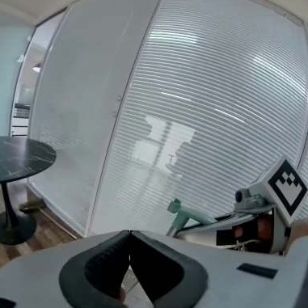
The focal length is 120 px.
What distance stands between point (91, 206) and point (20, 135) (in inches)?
91.31

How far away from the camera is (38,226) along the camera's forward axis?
2.171ft

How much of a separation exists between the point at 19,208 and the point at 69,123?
1.024m

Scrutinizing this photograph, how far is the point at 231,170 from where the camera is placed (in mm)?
626

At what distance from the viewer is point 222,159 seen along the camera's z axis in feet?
2.076

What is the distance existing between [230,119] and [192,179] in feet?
1.221

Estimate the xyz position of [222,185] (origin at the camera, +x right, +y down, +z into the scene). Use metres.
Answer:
(0.381, 0.161, 0.636)

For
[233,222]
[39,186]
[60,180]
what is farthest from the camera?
[39,186]

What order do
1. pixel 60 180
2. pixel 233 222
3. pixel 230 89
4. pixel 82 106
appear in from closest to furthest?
pixel 233 222 → pixel 230 89 → pixel 82 106 → pixel 60 180

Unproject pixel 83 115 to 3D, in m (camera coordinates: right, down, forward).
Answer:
(-0.482, -0.291, 0.765)

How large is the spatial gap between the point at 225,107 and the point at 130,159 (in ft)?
1.978

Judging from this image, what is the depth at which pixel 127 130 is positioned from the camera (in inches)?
28.48

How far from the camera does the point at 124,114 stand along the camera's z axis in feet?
2.369

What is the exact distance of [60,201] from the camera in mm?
902

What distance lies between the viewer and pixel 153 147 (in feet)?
2.301

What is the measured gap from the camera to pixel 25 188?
0.958 m

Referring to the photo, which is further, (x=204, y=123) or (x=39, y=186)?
(x=39, y=186)

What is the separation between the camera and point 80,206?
2.753ft

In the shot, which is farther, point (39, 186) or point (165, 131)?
point (39, 186)

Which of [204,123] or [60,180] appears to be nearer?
[204,123]

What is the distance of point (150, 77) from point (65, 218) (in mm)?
1377

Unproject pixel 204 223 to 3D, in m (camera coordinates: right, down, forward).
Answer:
(0.080, 0.102, 0.166)

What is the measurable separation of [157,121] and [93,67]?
61.8 centimetres
